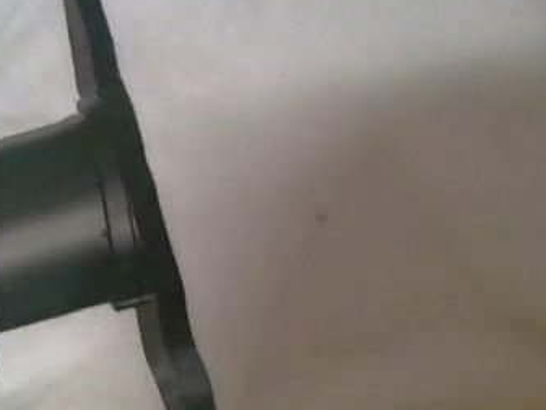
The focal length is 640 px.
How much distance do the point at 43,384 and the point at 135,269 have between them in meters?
0.033

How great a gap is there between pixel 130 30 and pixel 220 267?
5.2 centimetres

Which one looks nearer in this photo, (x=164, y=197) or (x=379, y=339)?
(x=379, y=339)

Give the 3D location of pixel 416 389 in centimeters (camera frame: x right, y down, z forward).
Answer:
(2.2, 2.8, 9.6)

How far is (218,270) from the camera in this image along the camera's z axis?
114mm

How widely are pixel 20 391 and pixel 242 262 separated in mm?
59

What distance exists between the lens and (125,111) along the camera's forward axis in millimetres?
128

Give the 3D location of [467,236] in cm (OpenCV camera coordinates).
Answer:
(2.9, 0.5, 9.6)

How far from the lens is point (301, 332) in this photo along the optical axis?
0.346 ft

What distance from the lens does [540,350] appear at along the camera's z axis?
0.090 meters

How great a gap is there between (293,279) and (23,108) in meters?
0.075

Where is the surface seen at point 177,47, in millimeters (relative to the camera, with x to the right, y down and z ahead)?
(-18, -30, 124)

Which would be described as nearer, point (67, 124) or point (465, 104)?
point (465, 104)

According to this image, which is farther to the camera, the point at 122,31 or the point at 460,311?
the point at 122,31

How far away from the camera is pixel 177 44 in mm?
124

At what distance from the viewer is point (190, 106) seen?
0.397 feet

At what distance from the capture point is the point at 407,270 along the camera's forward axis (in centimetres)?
9.9

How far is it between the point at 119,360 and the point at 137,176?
0.117 ft

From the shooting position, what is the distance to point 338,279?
10.4cm

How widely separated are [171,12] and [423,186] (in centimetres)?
6.0

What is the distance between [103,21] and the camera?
0.133 m
